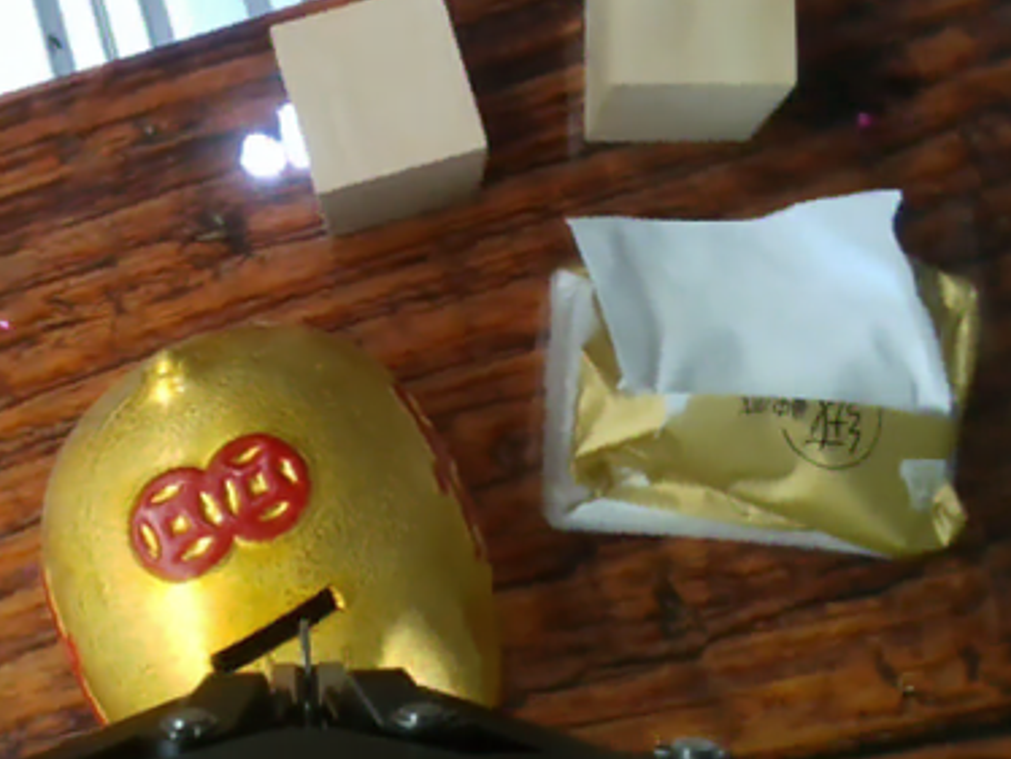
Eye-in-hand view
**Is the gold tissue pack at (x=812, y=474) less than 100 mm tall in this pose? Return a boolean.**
true

